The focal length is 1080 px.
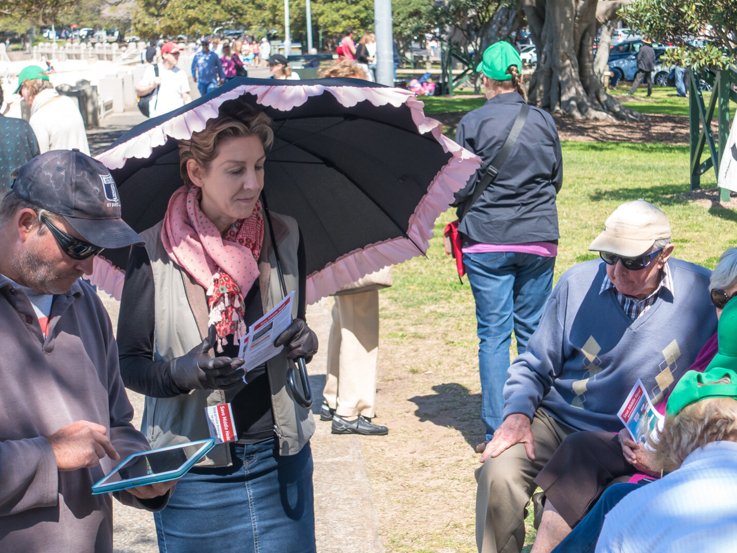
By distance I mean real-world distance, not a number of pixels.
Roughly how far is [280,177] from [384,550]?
6.55 ft

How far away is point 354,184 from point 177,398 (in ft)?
3.16

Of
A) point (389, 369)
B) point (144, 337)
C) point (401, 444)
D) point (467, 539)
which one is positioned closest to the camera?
point (144, 337)

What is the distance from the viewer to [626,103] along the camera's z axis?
30.7 m

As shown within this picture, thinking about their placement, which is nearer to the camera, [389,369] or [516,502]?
[516,502]

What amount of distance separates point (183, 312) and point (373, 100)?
2.54 feet

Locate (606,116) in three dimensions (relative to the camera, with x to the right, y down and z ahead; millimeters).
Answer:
(5520, -3700, 24739)

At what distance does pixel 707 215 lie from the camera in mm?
12440

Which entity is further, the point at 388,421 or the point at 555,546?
the point at 388,421

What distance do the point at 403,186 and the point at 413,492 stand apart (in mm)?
2269

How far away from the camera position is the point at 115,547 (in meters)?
4.84

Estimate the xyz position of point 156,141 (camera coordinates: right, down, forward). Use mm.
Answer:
(-513, -328, 2634)

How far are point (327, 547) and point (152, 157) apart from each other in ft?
7.62

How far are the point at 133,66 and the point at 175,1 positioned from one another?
13.6m

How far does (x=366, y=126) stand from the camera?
336 cm

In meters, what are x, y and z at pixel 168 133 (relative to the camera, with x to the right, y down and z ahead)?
(-0.49, -0.35, 2.65)

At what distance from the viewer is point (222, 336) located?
9.72 ft

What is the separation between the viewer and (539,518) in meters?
4.04

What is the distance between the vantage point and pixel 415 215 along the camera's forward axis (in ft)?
11.6

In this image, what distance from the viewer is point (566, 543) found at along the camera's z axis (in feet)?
10.3

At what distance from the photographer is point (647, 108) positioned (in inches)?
1140

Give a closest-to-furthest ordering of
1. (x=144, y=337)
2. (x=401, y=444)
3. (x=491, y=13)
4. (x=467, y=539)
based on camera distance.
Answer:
(x=144, y=337) → (x=467, y=539) → (x=401, y=444) → (x=491, y=13)

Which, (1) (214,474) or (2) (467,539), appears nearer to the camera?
(1) (214,474)
